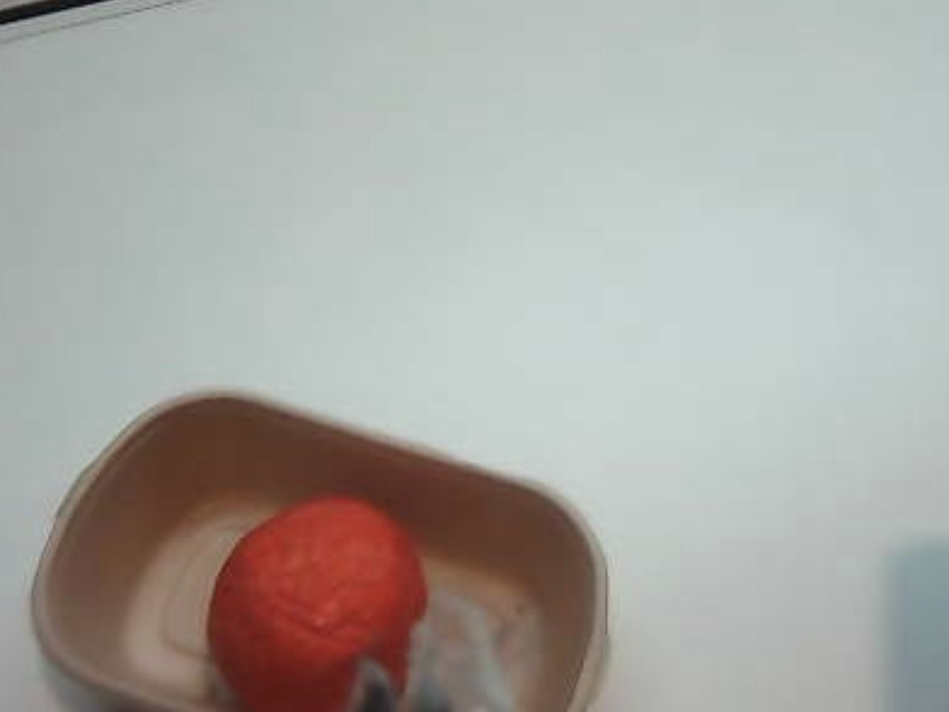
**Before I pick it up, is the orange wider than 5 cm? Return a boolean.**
True

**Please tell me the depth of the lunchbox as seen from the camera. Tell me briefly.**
39.5 cm from the camera.

